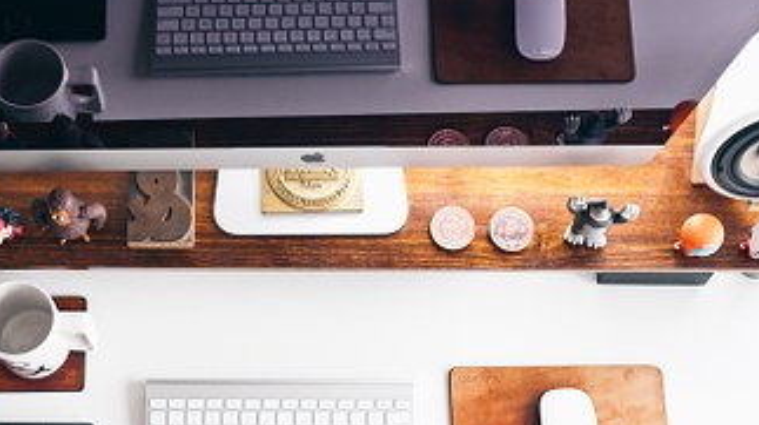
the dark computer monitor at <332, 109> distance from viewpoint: 1.36 m.
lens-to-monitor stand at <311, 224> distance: 1.54 m.
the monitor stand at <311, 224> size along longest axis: 0.19 m.
